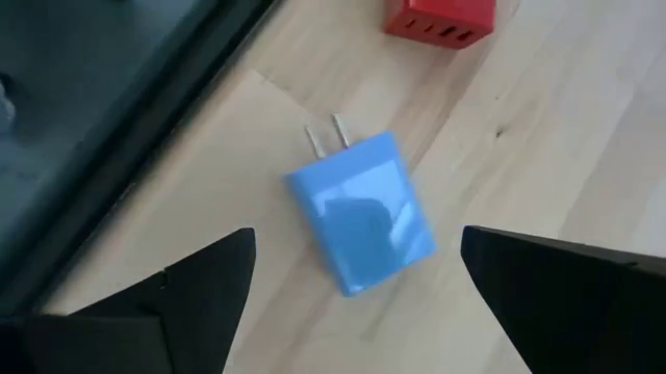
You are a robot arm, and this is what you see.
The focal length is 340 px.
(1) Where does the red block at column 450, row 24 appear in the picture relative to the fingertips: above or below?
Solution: In the picture, the red block at column 450, row 24 is above the fingertips.
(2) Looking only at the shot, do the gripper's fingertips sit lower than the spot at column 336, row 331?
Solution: No.
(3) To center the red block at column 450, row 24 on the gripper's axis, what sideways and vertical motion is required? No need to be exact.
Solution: Aligning the claw with the red block at column 450, row 24 in gripper coordinates takes 4 cm to the right and 7 cm up.
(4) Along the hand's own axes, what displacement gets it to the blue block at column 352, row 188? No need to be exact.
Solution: Estimate: 0 cm to the left, 1 cm up and 3 cm forward.
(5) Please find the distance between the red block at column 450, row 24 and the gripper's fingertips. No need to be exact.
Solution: Around 11 cm to the red block at column 450, row 24.
